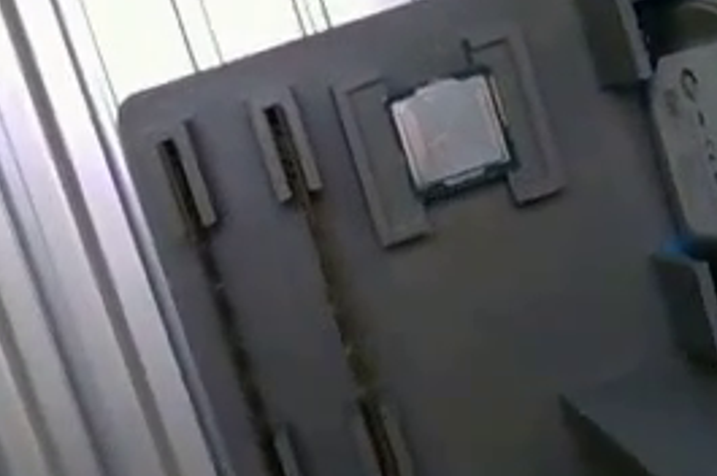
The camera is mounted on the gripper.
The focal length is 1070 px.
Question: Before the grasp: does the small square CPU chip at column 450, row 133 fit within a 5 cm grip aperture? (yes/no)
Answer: yes

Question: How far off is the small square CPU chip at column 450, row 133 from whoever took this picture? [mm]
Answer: about 348 mm

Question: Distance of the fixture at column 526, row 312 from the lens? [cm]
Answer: about 36.5 cm

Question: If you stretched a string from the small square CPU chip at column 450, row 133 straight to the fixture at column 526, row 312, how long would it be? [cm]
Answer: about 6.8 cm

